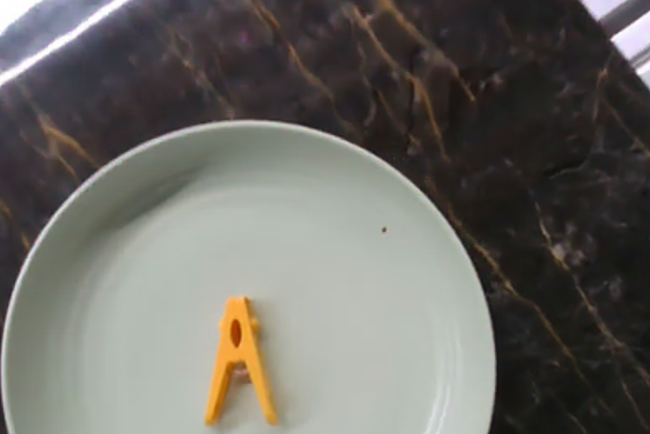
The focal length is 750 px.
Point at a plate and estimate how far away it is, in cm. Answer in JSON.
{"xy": [255, 211], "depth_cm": 32.6}
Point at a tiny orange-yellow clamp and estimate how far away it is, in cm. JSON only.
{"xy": [237, 353], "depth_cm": 31.5}
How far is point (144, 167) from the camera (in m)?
0.310
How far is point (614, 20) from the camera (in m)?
0.322
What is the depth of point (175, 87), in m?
0.336
